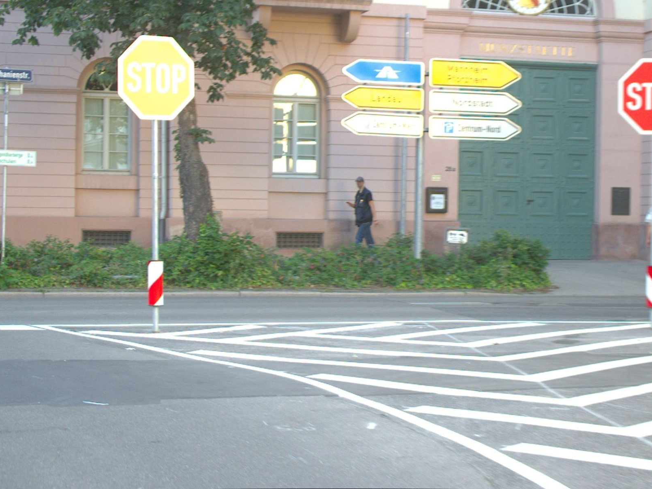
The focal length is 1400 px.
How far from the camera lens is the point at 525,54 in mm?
31703

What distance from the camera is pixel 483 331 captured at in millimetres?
15776

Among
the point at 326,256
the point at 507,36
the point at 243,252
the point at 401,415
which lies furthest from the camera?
the point at 507,36

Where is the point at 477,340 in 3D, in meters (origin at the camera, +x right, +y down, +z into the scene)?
(1.61, 1.01, 14.81)

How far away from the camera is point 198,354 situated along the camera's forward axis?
1329 centimetres

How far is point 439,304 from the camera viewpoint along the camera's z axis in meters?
19.9

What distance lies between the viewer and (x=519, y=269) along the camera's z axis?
24.9 meters

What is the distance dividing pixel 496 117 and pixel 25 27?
1055 cm

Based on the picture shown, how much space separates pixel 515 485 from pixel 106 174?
75.2ft

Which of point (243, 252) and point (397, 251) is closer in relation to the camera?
point (243, 252)

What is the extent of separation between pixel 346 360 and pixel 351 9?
1755cm

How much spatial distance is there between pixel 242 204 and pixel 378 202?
2874mm

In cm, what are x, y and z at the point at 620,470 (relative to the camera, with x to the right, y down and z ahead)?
(167, 127, 792)

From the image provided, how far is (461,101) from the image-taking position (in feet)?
83.0

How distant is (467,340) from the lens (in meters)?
14.8

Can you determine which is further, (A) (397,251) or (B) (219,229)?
(A) (397,251)

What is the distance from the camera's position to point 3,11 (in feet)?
94.2

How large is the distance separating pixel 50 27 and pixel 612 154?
14153 mm

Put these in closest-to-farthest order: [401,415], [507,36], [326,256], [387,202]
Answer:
[401,415], [326,256], [387,202], [507,36]

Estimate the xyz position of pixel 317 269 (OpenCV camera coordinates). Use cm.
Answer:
(-15, 44, 2466)

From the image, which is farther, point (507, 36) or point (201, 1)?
point (507, 36)

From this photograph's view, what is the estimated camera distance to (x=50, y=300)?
1943cm

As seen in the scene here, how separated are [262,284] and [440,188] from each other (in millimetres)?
8306
